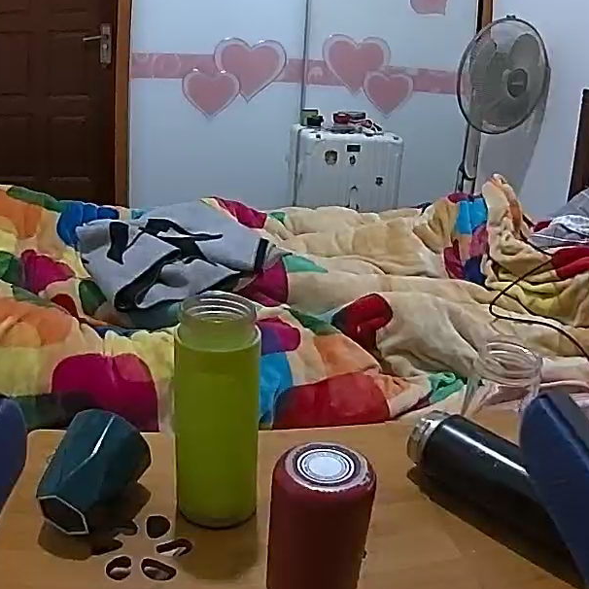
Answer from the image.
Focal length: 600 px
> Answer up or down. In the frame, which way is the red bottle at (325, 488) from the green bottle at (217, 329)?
Down
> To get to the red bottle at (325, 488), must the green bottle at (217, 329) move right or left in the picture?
Right
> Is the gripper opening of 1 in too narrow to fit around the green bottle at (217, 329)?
Yes
